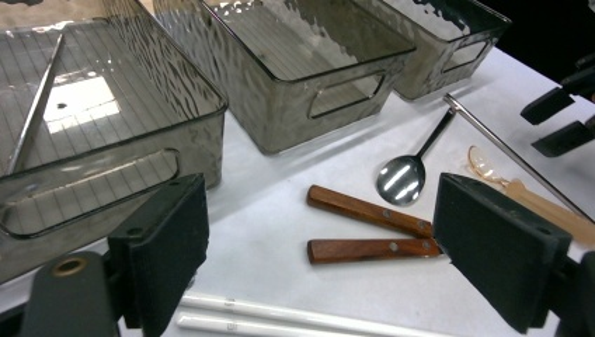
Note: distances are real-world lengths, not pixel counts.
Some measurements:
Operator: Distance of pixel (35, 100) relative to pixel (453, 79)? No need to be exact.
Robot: around 44 cm
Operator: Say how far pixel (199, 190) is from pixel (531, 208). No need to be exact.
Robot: around 31 cm
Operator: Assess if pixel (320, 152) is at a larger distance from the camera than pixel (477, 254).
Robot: yes
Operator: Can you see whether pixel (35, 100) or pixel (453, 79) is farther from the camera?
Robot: pixel (453, 79)
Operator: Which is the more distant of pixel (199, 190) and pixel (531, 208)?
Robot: pixel (531, 208)
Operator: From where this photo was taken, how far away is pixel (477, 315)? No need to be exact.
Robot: around 21 cm
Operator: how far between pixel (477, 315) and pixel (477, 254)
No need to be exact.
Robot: around 17 cm
